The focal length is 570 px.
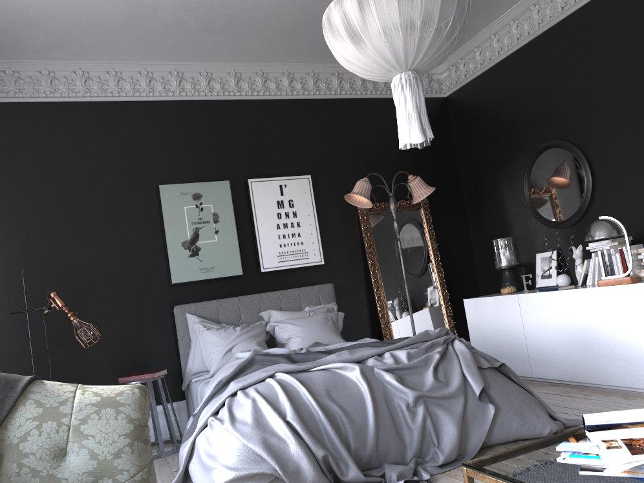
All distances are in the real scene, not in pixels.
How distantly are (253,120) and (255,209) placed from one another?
105 centimetres

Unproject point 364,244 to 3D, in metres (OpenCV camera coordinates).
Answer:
(0.51, 0.04, 6.81)

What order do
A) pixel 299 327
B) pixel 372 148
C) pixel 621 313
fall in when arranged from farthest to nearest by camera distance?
pixel 372 148
pixel 299 327
pixel 621 313

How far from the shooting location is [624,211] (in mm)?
5330

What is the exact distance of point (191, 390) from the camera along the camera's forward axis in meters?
5.39

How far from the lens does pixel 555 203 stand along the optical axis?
6053mm

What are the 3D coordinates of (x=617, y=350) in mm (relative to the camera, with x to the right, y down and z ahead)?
(2459, 909, 4760)

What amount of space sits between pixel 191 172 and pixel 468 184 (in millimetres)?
3505

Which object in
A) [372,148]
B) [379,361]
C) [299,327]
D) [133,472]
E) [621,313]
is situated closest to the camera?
[133,472]

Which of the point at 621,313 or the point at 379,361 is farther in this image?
the point at 621,313

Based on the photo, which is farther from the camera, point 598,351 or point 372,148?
point 372,148

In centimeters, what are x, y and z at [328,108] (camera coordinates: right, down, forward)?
(8, -160, 698)

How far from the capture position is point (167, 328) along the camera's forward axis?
590 centimetres

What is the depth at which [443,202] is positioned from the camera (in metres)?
7.39

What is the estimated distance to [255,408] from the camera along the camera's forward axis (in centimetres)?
345

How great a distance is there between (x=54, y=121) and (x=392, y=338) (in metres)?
4.30

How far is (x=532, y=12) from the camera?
6019mm

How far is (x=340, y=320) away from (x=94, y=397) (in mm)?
4279

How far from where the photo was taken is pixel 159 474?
14.3 feet

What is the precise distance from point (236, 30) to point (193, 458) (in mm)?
4087

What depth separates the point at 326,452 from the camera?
3223 mm

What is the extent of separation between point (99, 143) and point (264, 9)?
2167 millimetres

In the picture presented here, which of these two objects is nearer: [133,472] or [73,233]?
[133,472]
